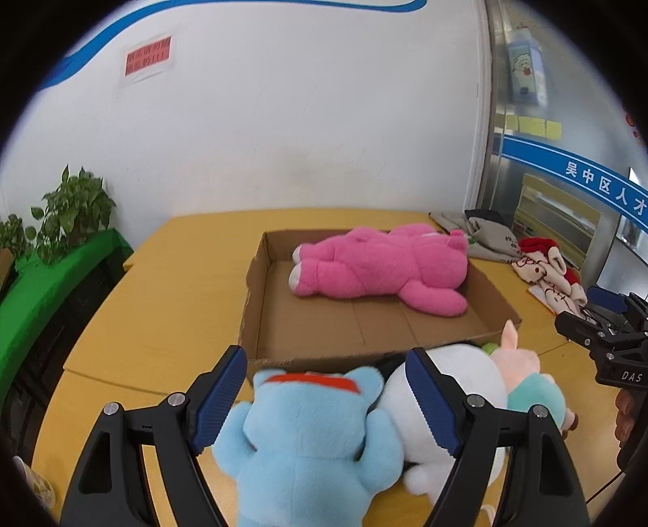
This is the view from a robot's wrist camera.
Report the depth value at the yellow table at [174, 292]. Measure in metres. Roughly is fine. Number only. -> 0.47
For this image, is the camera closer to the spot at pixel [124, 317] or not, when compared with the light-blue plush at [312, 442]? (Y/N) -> N
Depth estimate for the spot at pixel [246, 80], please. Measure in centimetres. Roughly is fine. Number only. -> 65
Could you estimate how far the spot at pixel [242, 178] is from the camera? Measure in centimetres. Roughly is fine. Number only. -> 87
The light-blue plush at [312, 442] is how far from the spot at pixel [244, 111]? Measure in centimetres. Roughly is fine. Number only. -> 97
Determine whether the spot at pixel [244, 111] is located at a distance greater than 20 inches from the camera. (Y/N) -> Y
